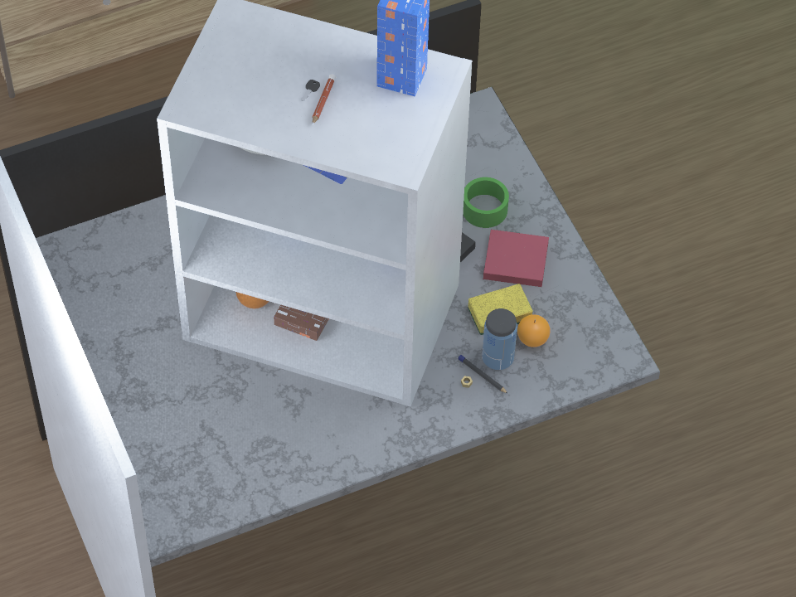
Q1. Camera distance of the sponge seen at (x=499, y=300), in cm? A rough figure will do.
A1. 454

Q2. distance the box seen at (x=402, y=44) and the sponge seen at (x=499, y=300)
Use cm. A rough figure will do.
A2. 81

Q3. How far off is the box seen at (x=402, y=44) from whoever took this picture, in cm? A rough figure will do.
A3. 388

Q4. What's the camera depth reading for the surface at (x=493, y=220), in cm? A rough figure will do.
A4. 466

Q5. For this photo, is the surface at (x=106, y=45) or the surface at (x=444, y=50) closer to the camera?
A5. surface at (x=444, y=50)

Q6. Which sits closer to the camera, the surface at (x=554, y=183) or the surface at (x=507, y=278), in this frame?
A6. surface at (x=507, y=278)

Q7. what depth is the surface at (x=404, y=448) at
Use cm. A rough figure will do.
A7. 438

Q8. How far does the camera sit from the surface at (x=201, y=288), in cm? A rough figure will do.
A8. 448

